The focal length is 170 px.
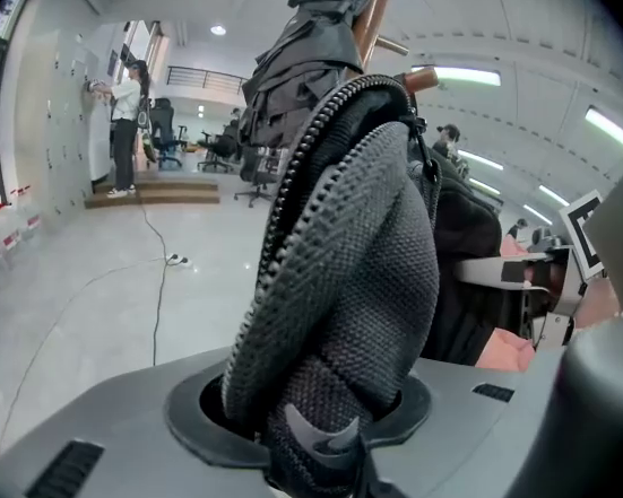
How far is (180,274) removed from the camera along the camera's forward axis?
873mm

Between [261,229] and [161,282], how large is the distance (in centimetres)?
108.6

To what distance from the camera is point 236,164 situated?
2.87 metres

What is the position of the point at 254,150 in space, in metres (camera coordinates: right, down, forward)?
(-0.720, -1.307, 2.014)

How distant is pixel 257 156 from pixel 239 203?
68.1cm

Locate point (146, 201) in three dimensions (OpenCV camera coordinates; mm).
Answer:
(-1946, -603, 1488)

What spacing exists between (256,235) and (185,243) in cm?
63.4

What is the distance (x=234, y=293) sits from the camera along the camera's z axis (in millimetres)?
920

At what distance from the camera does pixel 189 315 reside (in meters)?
0.69

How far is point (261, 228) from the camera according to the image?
1.74 meters

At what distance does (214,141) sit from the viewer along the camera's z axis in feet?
7.97

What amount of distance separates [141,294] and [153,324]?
228 millimetres

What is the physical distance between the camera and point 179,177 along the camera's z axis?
197.2cm

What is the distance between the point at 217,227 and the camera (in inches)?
58.78

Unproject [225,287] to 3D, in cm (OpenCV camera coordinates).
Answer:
(-51.3, 22.9, 93.1)

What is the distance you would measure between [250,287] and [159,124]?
312.3 cm

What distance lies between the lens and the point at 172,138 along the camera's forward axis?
207.3 cm

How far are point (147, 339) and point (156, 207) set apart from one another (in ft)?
5.56
